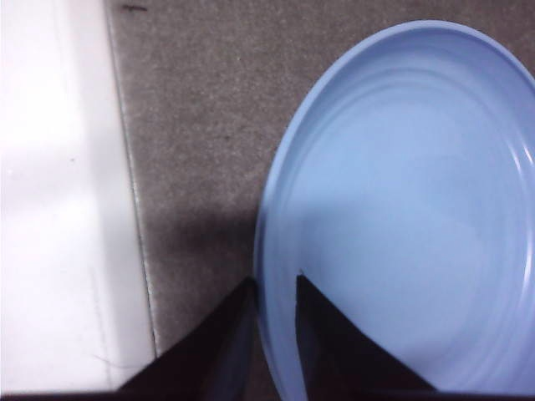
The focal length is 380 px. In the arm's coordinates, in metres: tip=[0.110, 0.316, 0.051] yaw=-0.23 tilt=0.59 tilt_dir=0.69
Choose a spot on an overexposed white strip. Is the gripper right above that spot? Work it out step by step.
Overexposed white strip: at (58, 185)
Spot straight below the gripper: (264, 284)
Error right in the picture ~ -0.067 m
Error up in the picture ~ 0.034 m
Picture right, in the arm's axes = (cos(yaw), sin(yaw)) = (cos(-0.23), sin(-0.23)) = (0.974, -0.228)
Picture up, in the arm's axes = (-sin(yaw), cos(yaw)) = (0.228, 0.974)
Move = error right * picture right + error up * picture up = -0.067 * (0.974, -0.228) + 0.034 * (0.228, 0.974) = (-0.058, 0.048) m
Goal = tip + move = (0.110, 0.316) + (-0.058, 0.048) = (0.052, 0.364) m
Length of the move = sqrt((-0.058)**2 + 0.048**2) = 0.075 m
Lined up (within 0.02 m)? 0.075 >= 0.02, so no
